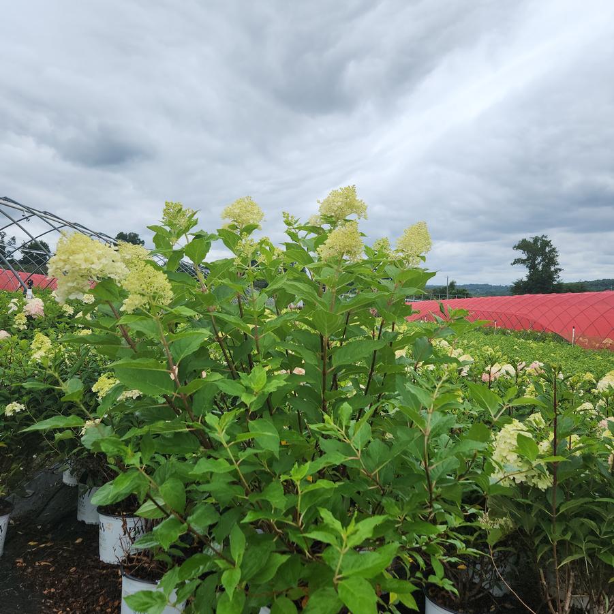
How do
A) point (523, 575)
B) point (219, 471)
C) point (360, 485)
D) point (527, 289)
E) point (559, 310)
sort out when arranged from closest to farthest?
point (219, 471), point (360, 485), point (523, 575), point (559, 310), point (527, 289)

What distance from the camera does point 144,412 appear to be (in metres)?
1.53

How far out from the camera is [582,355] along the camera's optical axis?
11.1 metres

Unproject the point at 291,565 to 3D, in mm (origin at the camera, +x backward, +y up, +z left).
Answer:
(-1236, -730, 44)

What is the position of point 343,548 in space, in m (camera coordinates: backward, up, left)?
(-0.93, -0.51, -0.08)

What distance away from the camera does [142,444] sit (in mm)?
1395

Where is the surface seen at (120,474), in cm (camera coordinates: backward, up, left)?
(-124, -48, 53)

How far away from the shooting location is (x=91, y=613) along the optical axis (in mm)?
2537

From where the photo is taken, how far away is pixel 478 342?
10.5 metres

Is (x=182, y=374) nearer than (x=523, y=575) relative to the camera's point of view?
Yes

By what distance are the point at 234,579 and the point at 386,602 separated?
1338mm

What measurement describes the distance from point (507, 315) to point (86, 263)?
25.0 meters

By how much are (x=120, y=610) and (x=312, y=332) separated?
2.23 metres

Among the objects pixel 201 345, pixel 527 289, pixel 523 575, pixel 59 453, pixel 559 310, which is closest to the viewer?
pixel 201 345

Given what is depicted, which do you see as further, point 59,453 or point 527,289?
point 527,289

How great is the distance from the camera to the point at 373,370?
1.64m

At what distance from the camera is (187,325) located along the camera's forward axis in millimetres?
1597

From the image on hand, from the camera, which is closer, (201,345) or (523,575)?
(201,345)

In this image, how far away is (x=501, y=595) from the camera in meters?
2.02

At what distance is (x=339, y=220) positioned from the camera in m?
1.91

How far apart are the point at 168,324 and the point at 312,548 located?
38.8 inches

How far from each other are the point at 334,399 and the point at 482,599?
1257 millimetres

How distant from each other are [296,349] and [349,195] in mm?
737
